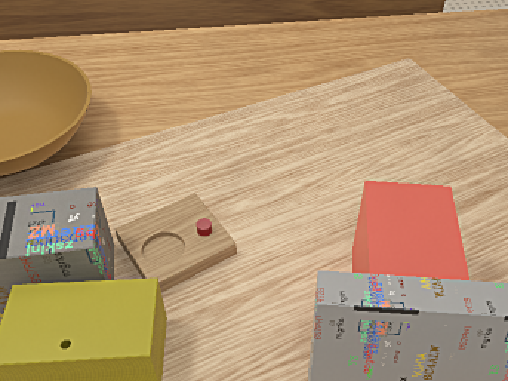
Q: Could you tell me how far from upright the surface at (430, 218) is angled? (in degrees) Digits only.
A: 90
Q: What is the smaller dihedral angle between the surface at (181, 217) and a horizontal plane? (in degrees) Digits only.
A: 0
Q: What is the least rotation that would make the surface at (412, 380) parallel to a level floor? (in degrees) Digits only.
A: 75
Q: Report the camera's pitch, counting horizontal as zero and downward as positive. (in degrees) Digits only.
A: 46
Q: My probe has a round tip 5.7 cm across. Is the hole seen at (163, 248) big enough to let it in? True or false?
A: False
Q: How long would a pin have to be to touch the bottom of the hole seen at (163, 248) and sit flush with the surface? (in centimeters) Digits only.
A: 0.5
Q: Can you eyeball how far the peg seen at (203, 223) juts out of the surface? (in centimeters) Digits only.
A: 0.8
